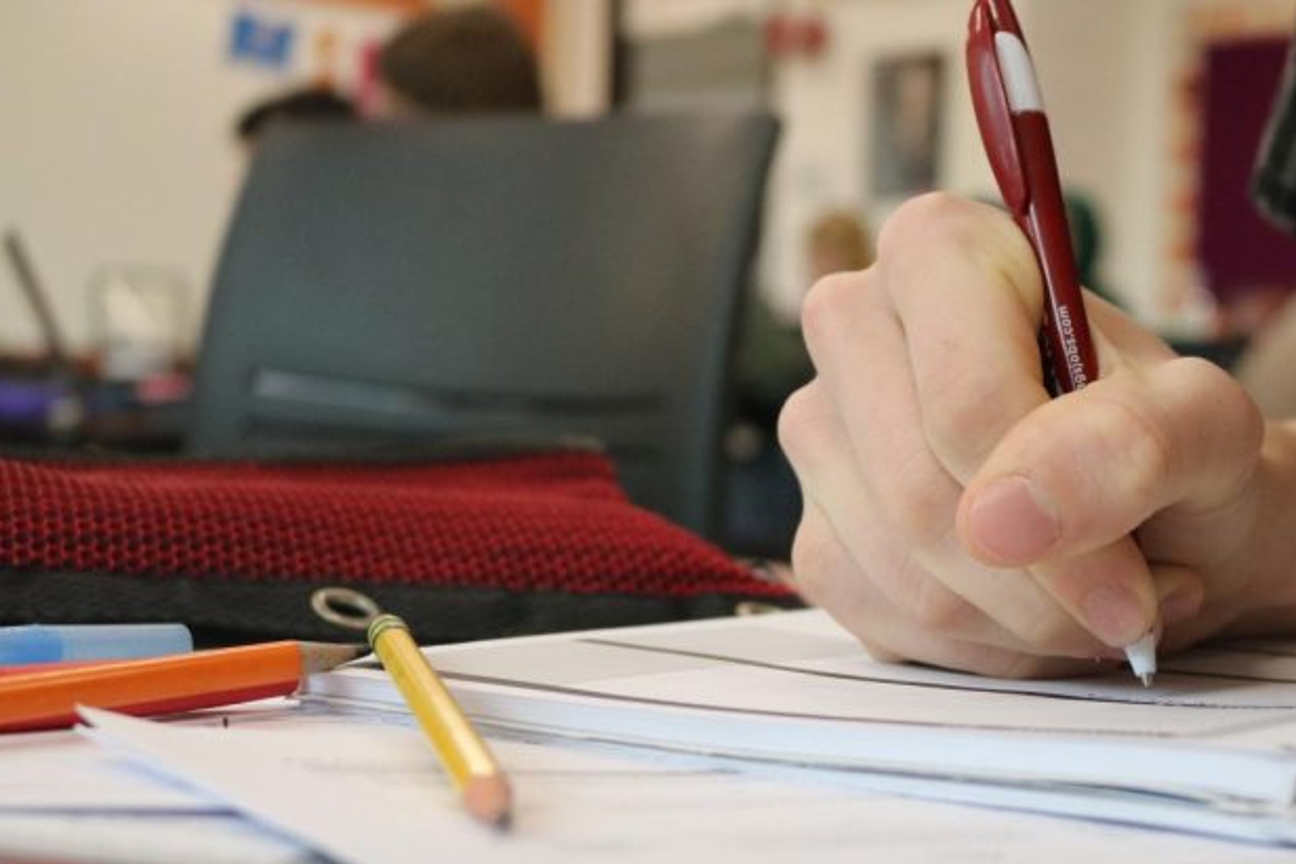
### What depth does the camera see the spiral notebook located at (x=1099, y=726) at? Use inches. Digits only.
20.4

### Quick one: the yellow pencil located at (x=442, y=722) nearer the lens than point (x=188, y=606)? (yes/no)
Yes

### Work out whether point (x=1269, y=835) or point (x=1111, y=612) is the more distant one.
point (x=1111, y=612)

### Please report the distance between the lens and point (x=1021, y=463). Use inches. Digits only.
20.6

